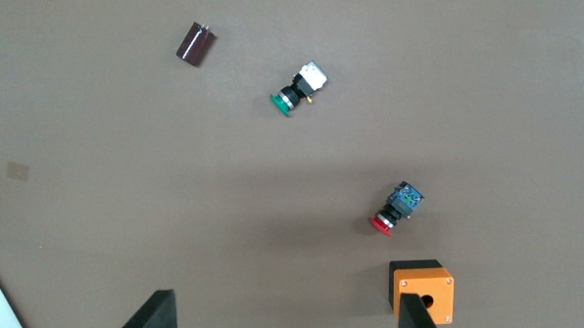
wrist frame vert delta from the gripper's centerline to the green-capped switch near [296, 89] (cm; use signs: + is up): 11.8
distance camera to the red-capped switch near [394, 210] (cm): 54.7
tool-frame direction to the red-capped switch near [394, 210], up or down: down
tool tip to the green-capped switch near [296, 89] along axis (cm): 36.7
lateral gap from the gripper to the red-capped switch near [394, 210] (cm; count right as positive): 12.7
